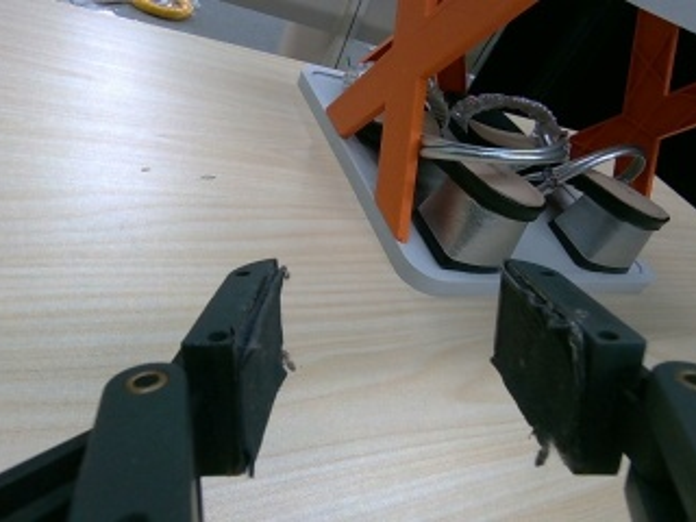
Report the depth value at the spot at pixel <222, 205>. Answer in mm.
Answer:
255 mm
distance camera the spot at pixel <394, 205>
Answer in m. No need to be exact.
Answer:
0.28 m
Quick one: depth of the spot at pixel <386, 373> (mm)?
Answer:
215 mm
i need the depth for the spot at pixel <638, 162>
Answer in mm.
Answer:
346 mm
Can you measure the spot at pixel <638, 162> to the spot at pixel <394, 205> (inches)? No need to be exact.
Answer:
8 in
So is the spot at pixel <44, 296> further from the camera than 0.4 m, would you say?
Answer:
no
